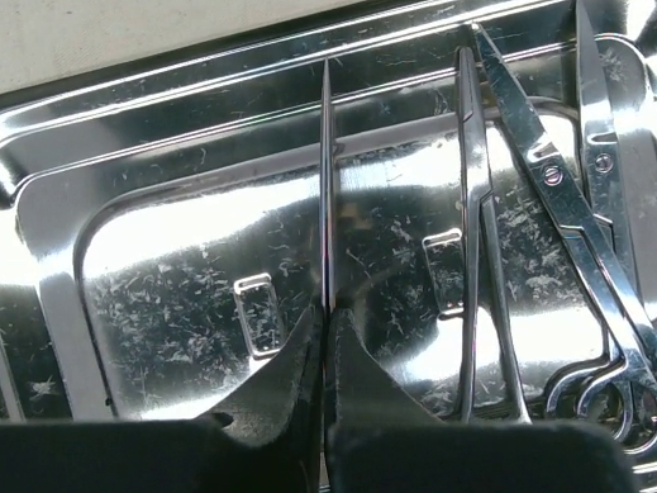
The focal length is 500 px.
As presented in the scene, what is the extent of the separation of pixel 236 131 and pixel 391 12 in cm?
5.8

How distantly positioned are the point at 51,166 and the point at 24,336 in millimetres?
55

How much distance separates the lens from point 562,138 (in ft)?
0.462

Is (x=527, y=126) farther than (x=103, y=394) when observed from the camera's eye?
No

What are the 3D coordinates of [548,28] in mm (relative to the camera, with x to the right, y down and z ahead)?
(64, -63, 137)

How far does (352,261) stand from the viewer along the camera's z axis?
15.0 cm

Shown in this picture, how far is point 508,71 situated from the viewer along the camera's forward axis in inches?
5.50

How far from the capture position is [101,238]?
6.19 inches

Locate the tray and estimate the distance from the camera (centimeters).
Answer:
(22, 242), 15.9 centimeters

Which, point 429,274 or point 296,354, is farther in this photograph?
point 429,274

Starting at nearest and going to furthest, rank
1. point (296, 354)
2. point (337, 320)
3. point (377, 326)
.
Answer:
1. point (296, 354)
2. point (337, 320)
3. point (377, 326)

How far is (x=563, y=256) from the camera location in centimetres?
14.4

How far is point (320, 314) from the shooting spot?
0.137 meters

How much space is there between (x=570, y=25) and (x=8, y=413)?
211mm

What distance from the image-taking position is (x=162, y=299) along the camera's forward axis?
0.157m

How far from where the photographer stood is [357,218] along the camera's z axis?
0.149 metres

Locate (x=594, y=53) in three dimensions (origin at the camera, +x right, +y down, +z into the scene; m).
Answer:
(0.077, -0.056, 0.136)

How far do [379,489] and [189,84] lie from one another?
0.141m
